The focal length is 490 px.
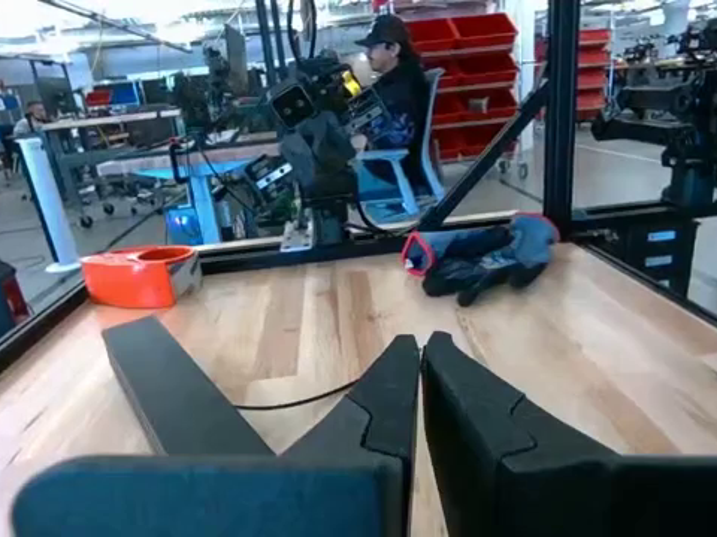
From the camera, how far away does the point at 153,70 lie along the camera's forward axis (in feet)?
12.627

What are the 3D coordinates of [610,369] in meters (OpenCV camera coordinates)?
(0.219, 0.088, 0.410)

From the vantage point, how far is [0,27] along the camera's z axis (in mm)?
3804

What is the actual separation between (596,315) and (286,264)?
45.7cm

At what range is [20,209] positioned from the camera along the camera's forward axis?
15.322 feet

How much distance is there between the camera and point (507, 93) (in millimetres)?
3989

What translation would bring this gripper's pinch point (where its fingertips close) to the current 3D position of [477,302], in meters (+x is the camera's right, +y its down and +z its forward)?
(0.127, 0.020, 0.461)

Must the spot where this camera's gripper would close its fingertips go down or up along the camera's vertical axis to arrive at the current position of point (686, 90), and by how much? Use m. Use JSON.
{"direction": "up", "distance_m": 0.279}

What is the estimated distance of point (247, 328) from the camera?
0.569 metres

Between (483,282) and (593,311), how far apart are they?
128 mm

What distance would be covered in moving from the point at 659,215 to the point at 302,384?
26.34 inches

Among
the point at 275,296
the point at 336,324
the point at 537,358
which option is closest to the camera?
the point at 537,358

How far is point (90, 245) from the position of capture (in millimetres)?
3744

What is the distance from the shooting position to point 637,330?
46.4 cm

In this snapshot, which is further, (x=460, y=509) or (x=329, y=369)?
(x=329, y=369)

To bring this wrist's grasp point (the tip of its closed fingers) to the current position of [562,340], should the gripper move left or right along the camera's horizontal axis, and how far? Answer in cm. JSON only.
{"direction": "right", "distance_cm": 18.5}

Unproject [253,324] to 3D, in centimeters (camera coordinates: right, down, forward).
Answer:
(-12.5, 6.7, 58.1)

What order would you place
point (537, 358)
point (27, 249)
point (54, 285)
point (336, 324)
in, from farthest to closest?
1. point (27, 249)
2. point (54, 285)
3. point (336, 324)
4. point (537, 358)

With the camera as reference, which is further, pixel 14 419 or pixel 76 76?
pixel 76 76

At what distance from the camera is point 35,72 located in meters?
4.032

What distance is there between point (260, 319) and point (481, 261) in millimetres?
296

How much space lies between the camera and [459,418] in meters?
0.074

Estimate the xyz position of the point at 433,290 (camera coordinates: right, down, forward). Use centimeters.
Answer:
(9.4, 2.7, 59.7)

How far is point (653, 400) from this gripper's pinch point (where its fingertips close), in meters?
0.345

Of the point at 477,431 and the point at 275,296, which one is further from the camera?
the point at 275,296

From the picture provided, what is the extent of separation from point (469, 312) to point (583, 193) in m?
3.104

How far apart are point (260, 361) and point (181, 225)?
8.132 ft
